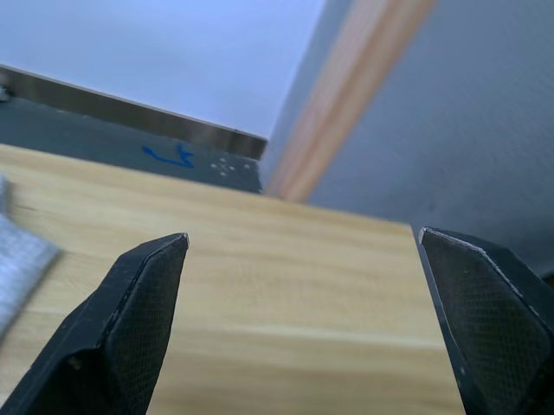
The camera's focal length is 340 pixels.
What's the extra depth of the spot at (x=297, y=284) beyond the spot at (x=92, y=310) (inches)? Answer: 5.2
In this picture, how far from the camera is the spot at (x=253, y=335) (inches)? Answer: 6.7
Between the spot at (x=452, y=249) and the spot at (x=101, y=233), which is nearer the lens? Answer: spot at (x=452, y=249)
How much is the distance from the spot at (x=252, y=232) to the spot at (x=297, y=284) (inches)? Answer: 1.6
